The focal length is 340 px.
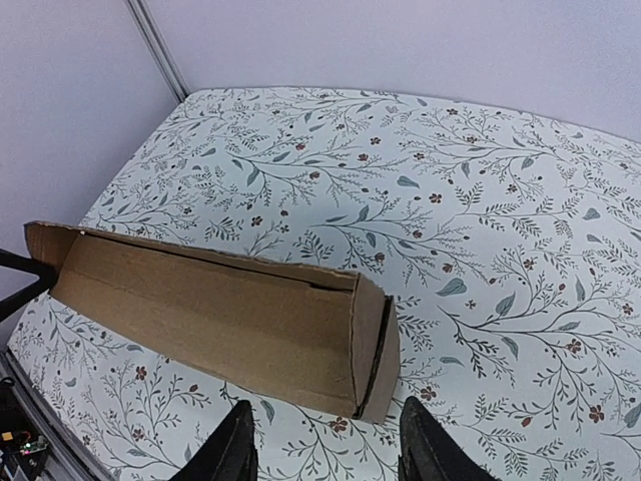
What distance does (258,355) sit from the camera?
6.16 inches

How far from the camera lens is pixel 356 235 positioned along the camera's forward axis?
1.331 feet

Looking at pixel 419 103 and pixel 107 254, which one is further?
pixel 419 103

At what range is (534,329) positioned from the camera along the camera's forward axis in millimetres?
294

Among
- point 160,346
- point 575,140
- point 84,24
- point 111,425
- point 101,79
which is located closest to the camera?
point 160,346

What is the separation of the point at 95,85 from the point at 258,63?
0.353 metres

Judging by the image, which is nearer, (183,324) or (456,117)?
(183,324)

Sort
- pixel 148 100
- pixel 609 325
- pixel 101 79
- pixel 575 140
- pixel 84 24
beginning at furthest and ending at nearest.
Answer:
pixel 148 100 → pixel 101 79 → pixel 84 24 → pixel 575 140 → pixel 609 325

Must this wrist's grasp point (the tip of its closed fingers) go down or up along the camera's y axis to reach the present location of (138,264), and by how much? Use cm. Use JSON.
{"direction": "up", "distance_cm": 3.6}

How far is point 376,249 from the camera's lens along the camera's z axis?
38.9 cm

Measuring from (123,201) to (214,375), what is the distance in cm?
52.2

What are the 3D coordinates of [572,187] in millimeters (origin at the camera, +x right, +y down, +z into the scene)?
(341, -69, 376)

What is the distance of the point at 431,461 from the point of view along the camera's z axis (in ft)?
0.203

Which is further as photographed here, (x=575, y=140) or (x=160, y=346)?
(x=575, y=140)

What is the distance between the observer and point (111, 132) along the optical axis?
0.628 m

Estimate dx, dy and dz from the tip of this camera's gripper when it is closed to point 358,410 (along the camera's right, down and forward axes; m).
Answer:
(0.014, 0.021, 0.041)

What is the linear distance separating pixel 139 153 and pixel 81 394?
0.492 m

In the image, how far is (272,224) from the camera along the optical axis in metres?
0.443

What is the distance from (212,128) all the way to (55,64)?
1.181 feet

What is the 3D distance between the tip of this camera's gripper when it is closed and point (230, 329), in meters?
0.087

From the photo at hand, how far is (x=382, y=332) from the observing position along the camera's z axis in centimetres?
15.2

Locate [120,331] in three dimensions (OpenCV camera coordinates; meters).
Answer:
(-0.126, 0.058, 0.184)

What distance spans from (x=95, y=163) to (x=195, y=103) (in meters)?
0.264

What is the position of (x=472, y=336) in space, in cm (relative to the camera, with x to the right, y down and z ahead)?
(14.9, 9.7, 30.8)

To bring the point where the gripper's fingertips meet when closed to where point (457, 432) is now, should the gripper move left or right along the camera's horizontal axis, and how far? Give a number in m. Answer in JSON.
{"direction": "right", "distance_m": 0.121}

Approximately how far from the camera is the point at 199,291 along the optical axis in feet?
0.590

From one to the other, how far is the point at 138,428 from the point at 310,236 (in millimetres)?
315
